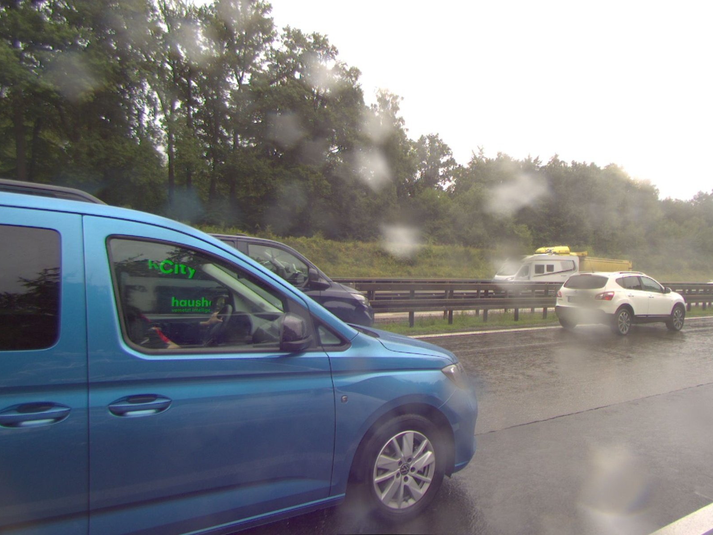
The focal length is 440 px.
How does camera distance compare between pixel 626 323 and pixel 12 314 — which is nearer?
pixel 12 314

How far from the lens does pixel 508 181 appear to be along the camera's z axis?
219 ft

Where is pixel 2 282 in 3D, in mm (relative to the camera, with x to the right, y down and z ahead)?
(-1539, 65, 2031)

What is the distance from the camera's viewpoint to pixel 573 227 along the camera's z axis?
239 ft

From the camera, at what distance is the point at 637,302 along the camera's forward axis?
11150 millimetres

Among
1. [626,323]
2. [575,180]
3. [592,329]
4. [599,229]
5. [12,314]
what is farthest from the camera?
[599,229]

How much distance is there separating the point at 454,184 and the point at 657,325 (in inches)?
2391

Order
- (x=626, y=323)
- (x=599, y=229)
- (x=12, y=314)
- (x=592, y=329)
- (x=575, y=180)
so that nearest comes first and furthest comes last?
(x=12, y=314) < (x=592, y=329) < (x=626, y=323) < (x=575, y=180) < (x=599, y=229)

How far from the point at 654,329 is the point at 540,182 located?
226 feet

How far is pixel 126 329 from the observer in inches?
123

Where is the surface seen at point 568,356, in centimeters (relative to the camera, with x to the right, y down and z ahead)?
(550, 222, 1097)

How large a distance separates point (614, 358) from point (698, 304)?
511 inches

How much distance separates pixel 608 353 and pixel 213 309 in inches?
443

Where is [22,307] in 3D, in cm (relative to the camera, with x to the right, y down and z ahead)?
(-153, 18, 214)

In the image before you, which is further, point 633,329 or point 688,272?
point 688,272

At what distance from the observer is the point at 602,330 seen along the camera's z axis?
34.9ft

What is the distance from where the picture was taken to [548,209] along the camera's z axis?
242ft

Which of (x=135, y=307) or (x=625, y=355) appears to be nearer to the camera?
(x=135, y=307)

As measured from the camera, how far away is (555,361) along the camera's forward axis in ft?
36.5

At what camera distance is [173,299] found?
6.98 feet

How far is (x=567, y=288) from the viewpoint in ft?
36.3

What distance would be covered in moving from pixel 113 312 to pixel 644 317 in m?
12.6

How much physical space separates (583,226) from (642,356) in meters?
68.6
